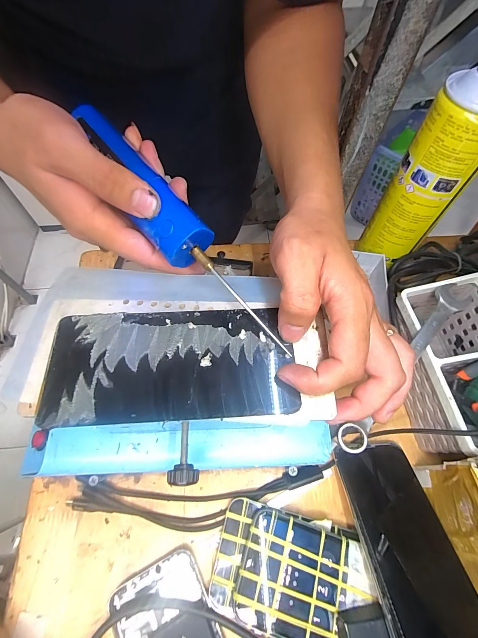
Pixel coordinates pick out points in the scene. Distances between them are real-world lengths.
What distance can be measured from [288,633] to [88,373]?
9.19 inches

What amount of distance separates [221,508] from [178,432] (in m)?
0.102

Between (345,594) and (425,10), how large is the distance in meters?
0.402

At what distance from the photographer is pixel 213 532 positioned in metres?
0.259

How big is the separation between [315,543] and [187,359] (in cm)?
18.9

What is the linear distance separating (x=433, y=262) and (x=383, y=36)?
250 millimetres

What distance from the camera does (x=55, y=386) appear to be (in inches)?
7.01

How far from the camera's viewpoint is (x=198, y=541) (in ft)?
0.838

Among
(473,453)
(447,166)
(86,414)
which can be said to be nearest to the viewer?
(86,414)

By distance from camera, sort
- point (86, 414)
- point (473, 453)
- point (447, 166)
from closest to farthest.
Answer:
point (86, 414), point (473, 453), point (447, 166)

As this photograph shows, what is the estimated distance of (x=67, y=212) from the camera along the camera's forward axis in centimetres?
18.6

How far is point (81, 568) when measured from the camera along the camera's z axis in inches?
9.59

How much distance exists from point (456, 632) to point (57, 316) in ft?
1.190

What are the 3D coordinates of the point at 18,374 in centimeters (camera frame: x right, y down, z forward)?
(-73.7, 18.7, 99.0)

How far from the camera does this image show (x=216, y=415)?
175 millimetres

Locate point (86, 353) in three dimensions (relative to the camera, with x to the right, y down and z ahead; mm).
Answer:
(-97, 22, 188)

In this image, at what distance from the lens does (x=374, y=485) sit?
1.048 ft

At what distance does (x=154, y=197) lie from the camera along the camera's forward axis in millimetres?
189

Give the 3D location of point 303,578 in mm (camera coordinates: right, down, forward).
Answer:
(50, 199, 227)

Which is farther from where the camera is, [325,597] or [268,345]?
[325,597]

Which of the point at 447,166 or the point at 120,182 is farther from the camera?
the point at 447,166

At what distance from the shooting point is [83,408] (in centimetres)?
17.3

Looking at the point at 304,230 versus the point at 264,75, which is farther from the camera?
the point at 264,75
